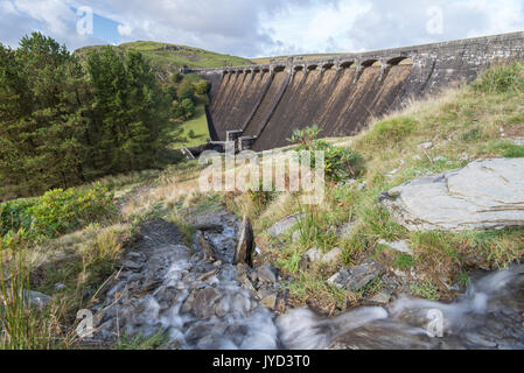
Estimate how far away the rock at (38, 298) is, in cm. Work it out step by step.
Edge pixels: (23, 294), (50, 300)
Actual span ≈ 28.9 cm
Apparent span = √((50 − 23)² + (300 − 294)²) = 28 px
Focal length ≈ 260 px
Depth = focal length × actual span ÷ apparent span = 260 × 28.9 ÷ 28 = 268.4 cm
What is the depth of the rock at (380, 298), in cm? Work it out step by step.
Edge pixels: (368, 299), (390, 298)
Actual span ≈ 23.0 cm
Apparent span = √((390 − 368)² + (299 − 298)²) = 22 px
Depth = focal length × actual span ÷ apparent span = 260 × 23.0 ÷ 22 = 271.8 cm
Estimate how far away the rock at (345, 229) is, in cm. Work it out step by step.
Edge pixels: (337, 234), (356, 223)
Actual span ≈ 30.0 cm
Apparent span = √((356 − 337)² + (234 − 223)²) = 22 px
Depth = focal length × actual span ÷ apparent span = 260 × 30.0 ÷ 22 = 354.5 cm
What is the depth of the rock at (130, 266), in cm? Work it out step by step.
Edge pixels: (121, 264), (142, 267)
Actual span ≈ 30.6 cm
Apparent span = √((142 − 121)² + (267 − 264)²) = 21 px
Depth = focal length × actual span ÷ apparent span = 260 × 30.6 ÷ 21 = 378.9 cm
